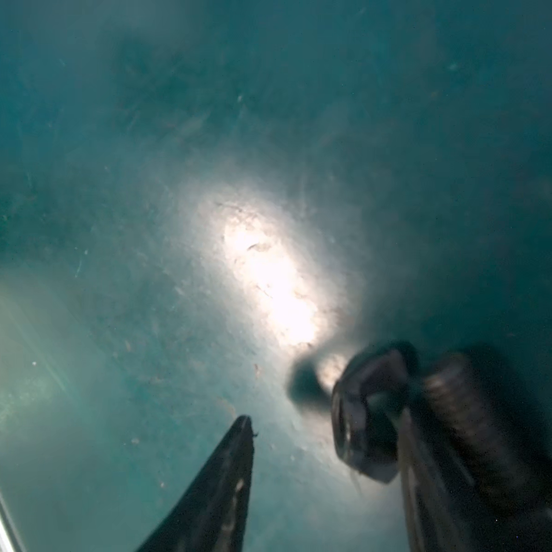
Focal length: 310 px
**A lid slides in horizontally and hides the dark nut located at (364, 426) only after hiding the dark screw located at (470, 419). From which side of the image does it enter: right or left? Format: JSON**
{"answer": "right"}

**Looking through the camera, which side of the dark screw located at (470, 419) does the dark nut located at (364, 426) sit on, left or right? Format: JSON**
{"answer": "left"}

